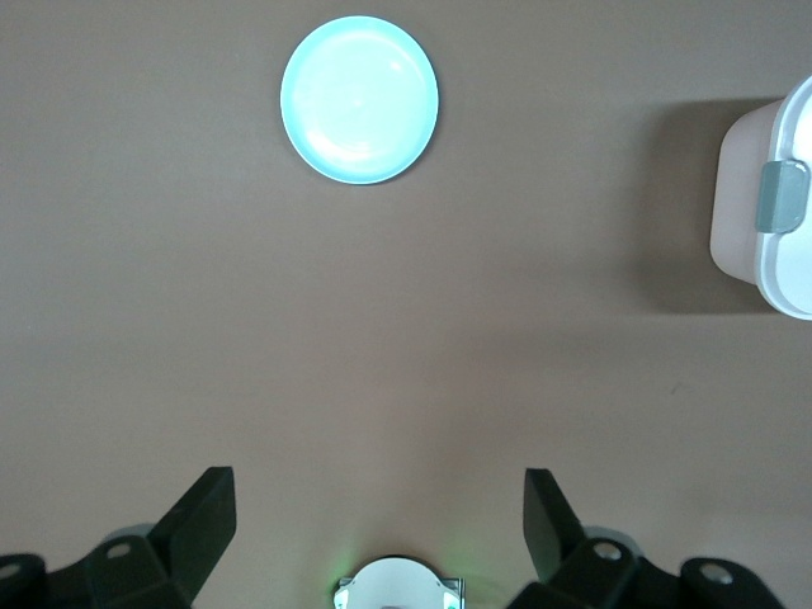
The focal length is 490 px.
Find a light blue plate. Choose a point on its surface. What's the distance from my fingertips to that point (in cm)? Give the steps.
Where the fingertips would meet: at (379, 495), depth ≈ 16.4 cm
Light blue plate: at (359, 102), depth ≈ 58.2 cm
Forward = object depth - fingertip depth = 58.2 - 16.4 = 41.8 cm
Right of the fingertips ≈ -4.9 cm
Down from the fingertips ≈ -30.9 cm
Total distance = sqrt(forward^2 + right^2 + down^2) = sqrt(41.8^2 + (-4.9)^2 + (-30.9)^2) = 52.2 cm
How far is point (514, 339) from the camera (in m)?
0.65
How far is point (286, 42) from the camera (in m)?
0.58
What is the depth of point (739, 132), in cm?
53.6
